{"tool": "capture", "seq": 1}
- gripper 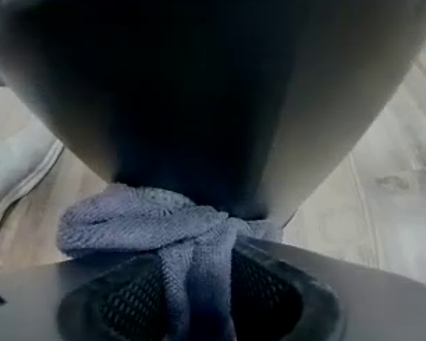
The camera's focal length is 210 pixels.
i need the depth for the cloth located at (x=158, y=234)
3.4 inches
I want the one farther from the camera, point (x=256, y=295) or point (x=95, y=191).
point (x=95, y=191)
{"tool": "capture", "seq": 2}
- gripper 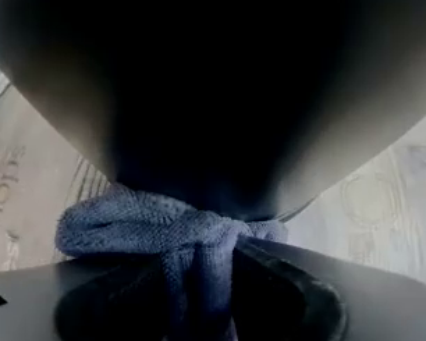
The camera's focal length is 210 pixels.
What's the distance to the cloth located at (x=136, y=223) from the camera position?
3.5 inches
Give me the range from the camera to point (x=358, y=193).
6.3 inches
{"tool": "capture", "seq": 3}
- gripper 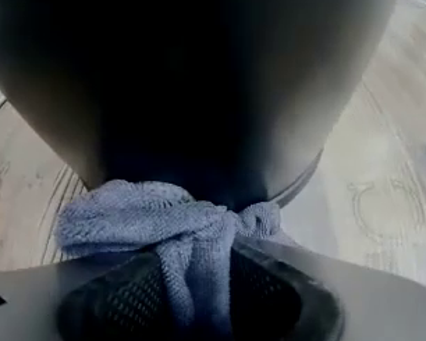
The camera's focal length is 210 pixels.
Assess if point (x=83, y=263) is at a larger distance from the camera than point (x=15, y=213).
no
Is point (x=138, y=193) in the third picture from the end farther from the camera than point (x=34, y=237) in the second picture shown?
no
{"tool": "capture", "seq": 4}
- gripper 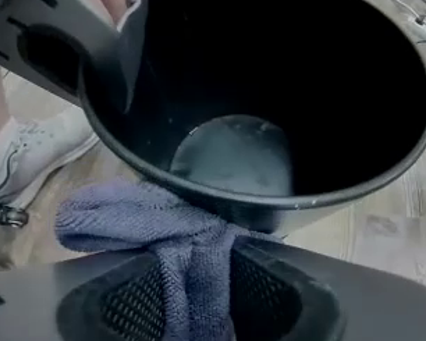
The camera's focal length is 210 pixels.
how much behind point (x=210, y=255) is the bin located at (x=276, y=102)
5.5 inches
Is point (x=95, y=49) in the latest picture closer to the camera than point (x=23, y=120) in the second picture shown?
yes
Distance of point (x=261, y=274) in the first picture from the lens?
3.2 inches
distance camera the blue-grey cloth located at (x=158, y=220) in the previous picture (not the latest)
3.5 inches
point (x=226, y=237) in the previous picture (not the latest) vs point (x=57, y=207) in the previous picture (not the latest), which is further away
point (x=57, y=207) in the previous picture (not the latest)
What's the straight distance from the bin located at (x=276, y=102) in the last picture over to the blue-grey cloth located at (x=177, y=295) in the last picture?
8.6 inches
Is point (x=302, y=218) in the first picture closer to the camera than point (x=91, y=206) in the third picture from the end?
no
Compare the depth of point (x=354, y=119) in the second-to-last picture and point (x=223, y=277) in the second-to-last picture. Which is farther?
point (x=354, y=119) in the second-to-last picture
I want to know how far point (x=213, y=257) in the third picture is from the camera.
3.6 inches
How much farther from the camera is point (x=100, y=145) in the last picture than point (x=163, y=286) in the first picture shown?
11.6 inches
